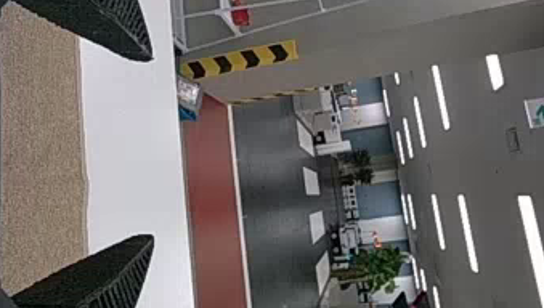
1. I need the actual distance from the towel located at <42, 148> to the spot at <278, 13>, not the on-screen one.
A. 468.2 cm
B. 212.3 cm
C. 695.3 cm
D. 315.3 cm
B.
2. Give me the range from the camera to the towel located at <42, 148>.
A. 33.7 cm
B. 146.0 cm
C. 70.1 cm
A.
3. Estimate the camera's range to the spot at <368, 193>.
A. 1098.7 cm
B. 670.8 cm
A.
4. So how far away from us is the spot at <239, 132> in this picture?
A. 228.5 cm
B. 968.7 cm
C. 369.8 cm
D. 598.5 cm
C.
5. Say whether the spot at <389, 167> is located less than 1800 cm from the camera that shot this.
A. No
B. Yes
B.
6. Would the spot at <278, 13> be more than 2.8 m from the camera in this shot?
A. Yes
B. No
B.
